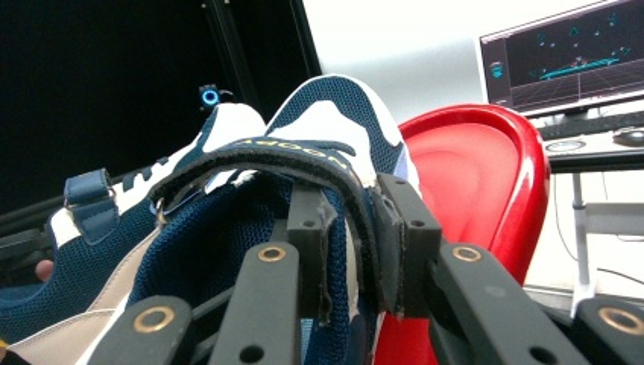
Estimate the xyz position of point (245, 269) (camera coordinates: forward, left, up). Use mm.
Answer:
(65, 15, -17)

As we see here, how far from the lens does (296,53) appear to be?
1.38 meters

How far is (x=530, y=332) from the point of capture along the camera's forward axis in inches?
1.98

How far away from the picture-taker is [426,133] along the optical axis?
24.9 cm

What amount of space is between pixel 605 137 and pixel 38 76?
1670 mm

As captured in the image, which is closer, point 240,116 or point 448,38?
point 240,116

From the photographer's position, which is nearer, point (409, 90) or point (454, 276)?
point (454, 276)

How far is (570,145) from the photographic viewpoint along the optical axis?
1046mm

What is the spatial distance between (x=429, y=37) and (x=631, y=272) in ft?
4.47

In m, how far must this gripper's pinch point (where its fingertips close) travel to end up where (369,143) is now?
0.06

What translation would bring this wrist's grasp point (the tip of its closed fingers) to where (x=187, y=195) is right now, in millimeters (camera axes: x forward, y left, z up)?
(1, 55, 2)

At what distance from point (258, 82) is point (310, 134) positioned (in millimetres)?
1367

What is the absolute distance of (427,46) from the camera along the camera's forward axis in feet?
4.65

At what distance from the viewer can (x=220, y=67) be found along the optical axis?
4.443 feet

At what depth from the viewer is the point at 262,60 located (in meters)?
1.41

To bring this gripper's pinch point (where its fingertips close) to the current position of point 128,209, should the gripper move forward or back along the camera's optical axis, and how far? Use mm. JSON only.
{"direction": "forward", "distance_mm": 75}

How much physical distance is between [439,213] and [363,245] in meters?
0.12

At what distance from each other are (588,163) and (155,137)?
127.2cm

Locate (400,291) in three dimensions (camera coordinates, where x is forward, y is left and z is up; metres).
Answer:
(0.081, -0.019, -0.027)

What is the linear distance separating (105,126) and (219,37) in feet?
1.84

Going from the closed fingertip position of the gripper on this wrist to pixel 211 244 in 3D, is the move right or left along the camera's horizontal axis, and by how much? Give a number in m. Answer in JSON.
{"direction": "left", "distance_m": 0.052}

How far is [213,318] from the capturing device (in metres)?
0.07

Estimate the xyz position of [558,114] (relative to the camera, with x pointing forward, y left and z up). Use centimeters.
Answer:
(128.8, -93.3, 26.3)

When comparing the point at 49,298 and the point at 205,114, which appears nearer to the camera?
the point at 49,298

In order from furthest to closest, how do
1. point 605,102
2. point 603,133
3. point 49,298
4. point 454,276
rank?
point 605,102 > point 603,133 > point 49,298 > point 454,276

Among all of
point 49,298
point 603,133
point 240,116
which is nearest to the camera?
point 49,298

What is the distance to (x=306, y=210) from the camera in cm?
8.4
